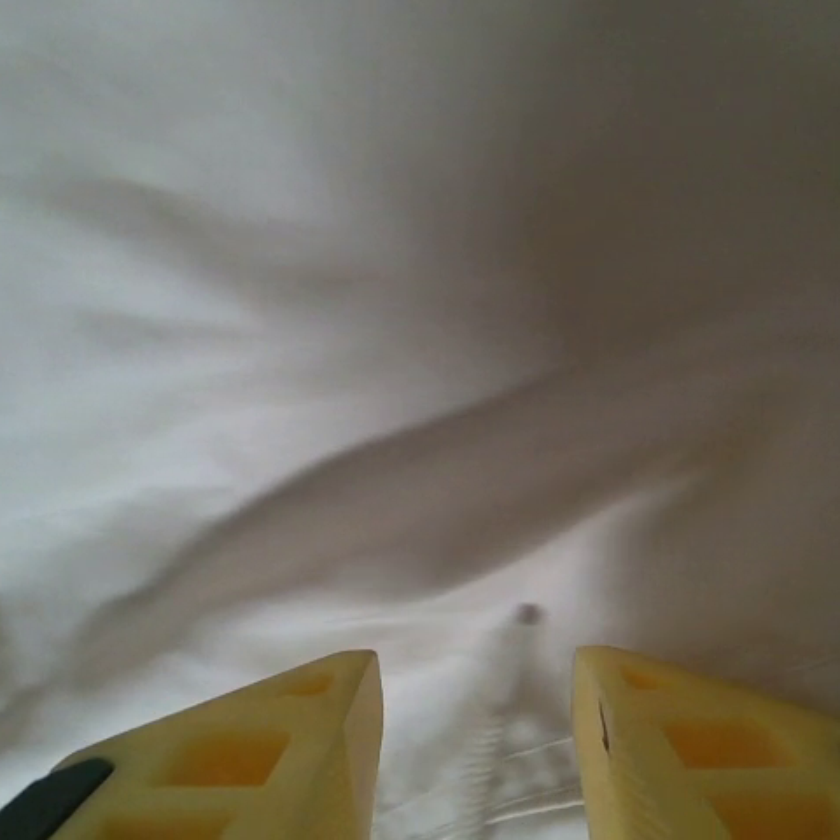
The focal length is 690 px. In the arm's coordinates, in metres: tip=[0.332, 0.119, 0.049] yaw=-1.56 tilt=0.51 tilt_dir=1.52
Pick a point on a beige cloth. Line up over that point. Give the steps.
Beige cloth: at (342, 315)
Spot straight below the gripper: (563, 559)
Error right in the picture: about -0.043 m
Error up in the picture: about 0.039 m
Picture right, in the arm's axes = (cos(yaw), sin(yaw)) = (cos(-1.56), sin(-1.56)) = (0.011, -1.000)
Picture up, in the arm's axes = (-sin(yaw), cos(yaw)) = (1.000, 0.011)
Move = error right * picture right + error up * picture up = -0.043 * (0.011, -1.000) + 0.039 * (1.000, 0.011) = (0.039, 0.043) m
New position = tip + move = (0.332, 0.119) + (0.039, 0.043) = (0.371, 0.162) m
Length of the move = sqrt(0.039^2 + 0.043^2) = 0.058 m
Lined up already (within 0.02 m)? 0.058 >= 0.02, so no
